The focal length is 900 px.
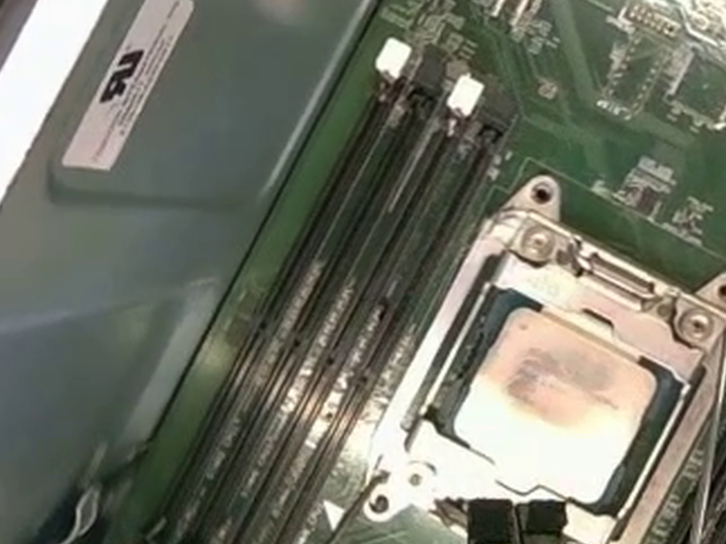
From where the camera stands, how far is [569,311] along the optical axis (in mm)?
228

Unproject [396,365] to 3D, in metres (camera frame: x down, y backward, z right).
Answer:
(0.025, -0.243, 0.010)

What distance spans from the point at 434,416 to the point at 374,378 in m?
0.019

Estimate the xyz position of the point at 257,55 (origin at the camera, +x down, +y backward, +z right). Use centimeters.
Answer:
(-4.4, -18.0, -2.1)

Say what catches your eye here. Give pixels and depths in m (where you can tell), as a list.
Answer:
- grey cpu cover (524, 237): 0.231 m
- green motherboard (691, 97): 0.228 m
- thin wire locking lever (711, 446)

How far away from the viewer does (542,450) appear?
0.759ft

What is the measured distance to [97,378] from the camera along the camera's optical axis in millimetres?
201

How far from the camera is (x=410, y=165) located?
239 mm

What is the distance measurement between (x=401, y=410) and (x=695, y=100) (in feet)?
0.375

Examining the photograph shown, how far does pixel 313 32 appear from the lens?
20.8 cm

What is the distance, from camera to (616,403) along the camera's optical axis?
22.7cm

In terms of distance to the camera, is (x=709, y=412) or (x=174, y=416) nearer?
(x=709, y=412)

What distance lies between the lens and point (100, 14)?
0.315ft

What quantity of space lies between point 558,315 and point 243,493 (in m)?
0.097

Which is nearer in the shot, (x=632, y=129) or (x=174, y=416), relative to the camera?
(x=632, y=129)

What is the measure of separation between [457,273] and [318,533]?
80mm

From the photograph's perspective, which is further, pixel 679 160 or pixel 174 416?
pixel 174 416

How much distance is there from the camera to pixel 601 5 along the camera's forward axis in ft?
0.755
